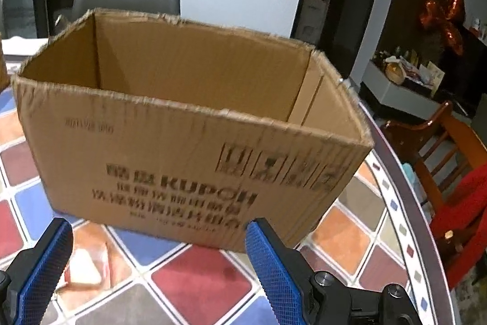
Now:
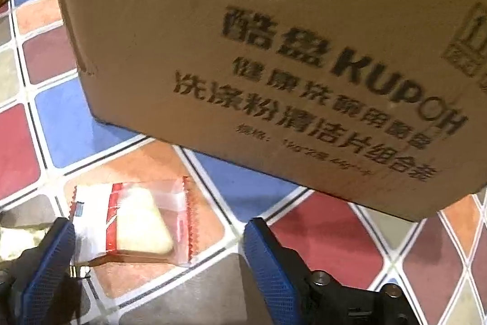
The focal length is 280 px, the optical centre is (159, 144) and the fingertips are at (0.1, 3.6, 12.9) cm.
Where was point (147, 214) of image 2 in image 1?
[86, 263]
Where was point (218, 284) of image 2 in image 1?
[130, 300]
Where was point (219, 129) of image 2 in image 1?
[122, 215]
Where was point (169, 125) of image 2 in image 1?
[96, 213]
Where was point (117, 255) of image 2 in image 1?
[71, 286]
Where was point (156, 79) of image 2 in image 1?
[83, 192]
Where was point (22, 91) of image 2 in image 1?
[5, 190]
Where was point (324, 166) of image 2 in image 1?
[186, 230]
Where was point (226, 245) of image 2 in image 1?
[133, 279]
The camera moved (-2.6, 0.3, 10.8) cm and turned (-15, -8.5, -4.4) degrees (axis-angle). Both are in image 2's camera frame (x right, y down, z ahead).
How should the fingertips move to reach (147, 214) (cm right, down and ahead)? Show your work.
Match in image 1: (86, 263)
Lens distortion: too large to triangulate
Depth by eye ≈ 12.3 cm
Right of the camera = (x - centre x) * depth / focal length = (147 - 159) * 12.3 / 280 = -0.5 cm
Down from the camera = (y - centre y) * depth / focal length = (214 - 144) * 12.3 / 280 = 3.1 cm
Offset = (right, down, depth) - fingertips = (-0.5, 3.1, 12.3) - (0.1, 3.6, 12.9) = (-0.6, -0.5, -0.6) cm
Is that point where the fingertips would close? yes
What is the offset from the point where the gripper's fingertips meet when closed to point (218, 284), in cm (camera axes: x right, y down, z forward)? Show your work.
Match in image 1: (130, 300)
Lens distortion: too large to triangulate
Depth by eye ≈ 11.5 cm
Right of the camera ≈ 2.7 cm
Down from the camera ≈ 6.4 cm
Offset = (right, down, depth) - fingertips = (2.7, 6.4, 11.5) - (0.1, 3.6, 12.9) = (2.6, 2.8, -1.4) cm
Is that point where the fingertips would close? no
